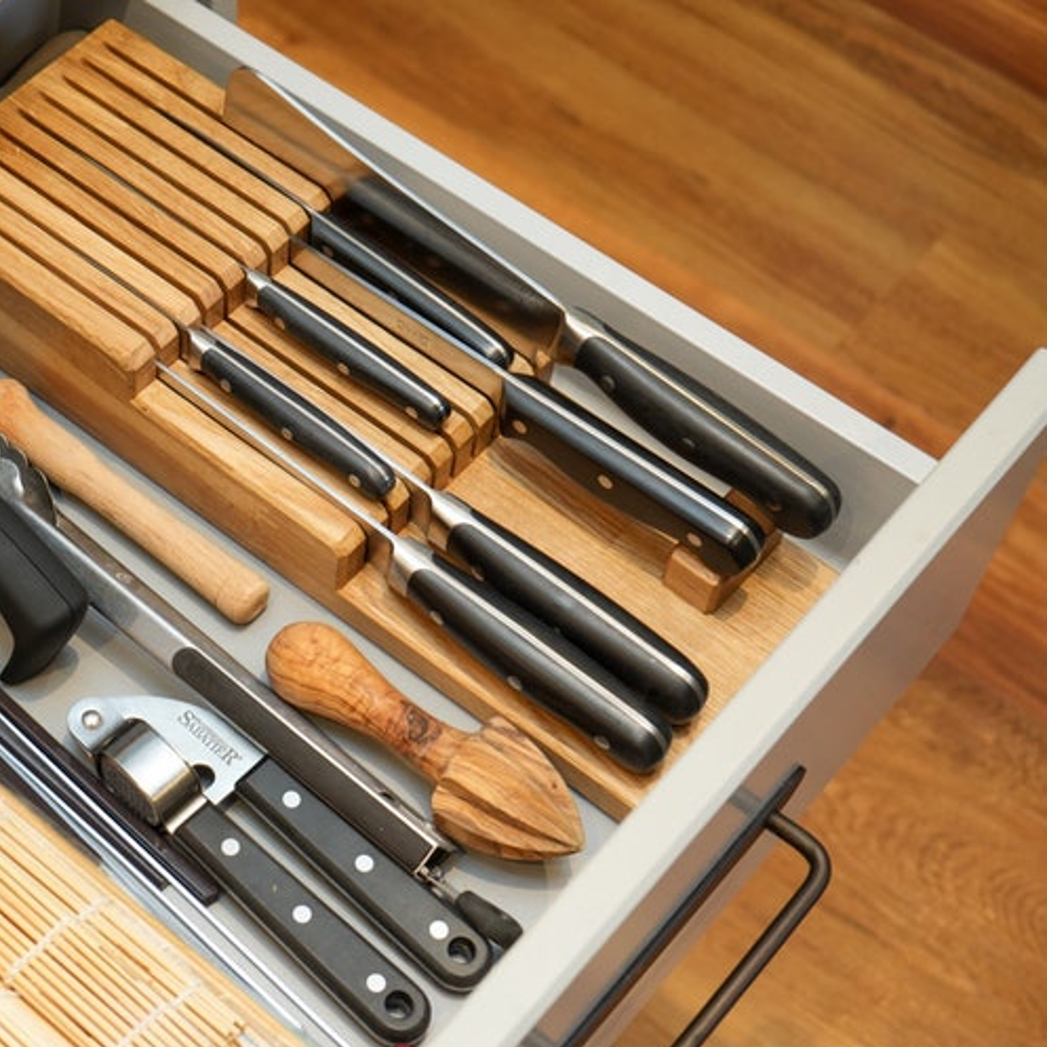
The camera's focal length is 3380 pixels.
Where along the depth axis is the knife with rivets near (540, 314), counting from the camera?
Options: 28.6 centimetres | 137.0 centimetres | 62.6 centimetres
137.0 centimetres
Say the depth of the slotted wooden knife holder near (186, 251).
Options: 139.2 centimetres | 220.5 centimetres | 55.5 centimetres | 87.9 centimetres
139.2 centimetres
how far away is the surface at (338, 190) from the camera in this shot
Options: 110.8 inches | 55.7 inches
55.7 inches
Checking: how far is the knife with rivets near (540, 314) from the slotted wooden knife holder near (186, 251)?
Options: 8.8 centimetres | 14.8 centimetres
14.8 centimetres
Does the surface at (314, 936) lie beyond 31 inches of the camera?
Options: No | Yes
Yes
